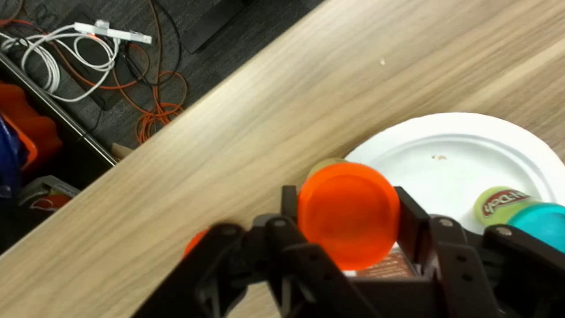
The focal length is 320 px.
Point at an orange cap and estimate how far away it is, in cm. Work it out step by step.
Pixel: (348, 197)
Endpoints: (310, 176), (390, 248)
Size in the image = sqrt((390 - 310)**2 + (248 - 176)**2) = 108 px
Actual size ~ 5.0 cm
Distance = focal length * actual size / size in the image = 320 * 5.0 / 108 = 14.8 cm
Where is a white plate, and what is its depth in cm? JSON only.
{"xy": [448, 155], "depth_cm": 25.5}
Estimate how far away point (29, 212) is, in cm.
90.0
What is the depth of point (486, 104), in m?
0.246
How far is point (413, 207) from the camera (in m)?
0.139
